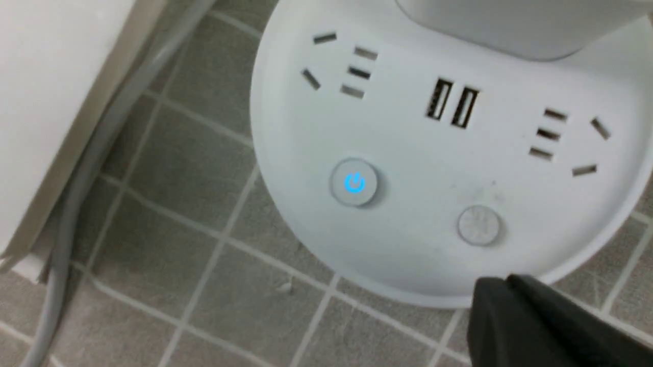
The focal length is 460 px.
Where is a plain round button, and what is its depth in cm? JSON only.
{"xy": [479, 225], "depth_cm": 14.8}
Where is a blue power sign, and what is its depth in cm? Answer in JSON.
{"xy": [354, 182], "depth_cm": 14.9}
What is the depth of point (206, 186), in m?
0.18
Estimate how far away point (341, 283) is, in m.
0.18
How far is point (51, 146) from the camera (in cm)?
15.1
